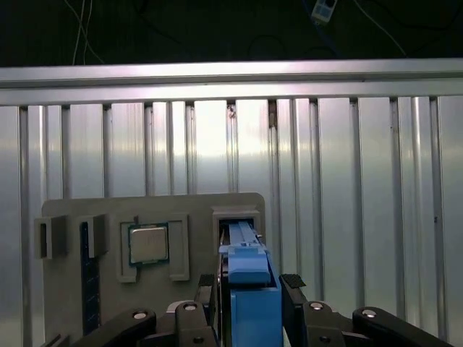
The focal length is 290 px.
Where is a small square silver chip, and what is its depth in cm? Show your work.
Location: (148, 240)
Edges: (147, 226), (149, 262)
Size in pixels = sqrt((149 - 147)^2 + (262 - 226)^2) = 36 px
True size ≈ 3.2 cm
Distance from the camera = focal length * true size / size in pixels = 290 * 3.2 / 36 = 25.8 cm
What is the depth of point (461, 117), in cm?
28.2
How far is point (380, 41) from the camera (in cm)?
112.0
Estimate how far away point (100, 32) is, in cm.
110.1
